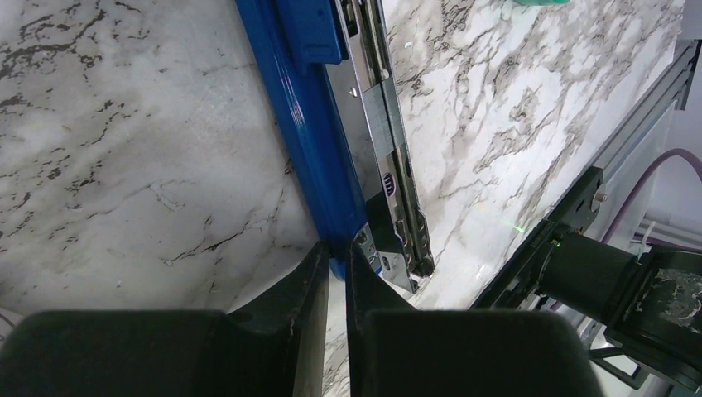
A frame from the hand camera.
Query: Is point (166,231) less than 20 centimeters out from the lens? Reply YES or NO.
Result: YES
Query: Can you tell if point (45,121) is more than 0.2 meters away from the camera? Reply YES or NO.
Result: NO
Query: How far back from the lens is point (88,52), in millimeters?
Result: 86 millimeters
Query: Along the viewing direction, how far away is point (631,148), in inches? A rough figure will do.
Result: 16 inches
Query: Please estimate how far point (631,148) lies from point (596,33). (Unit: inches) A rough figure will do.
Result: 8 inches
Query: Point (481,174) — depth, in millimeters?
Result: 221 millimeters
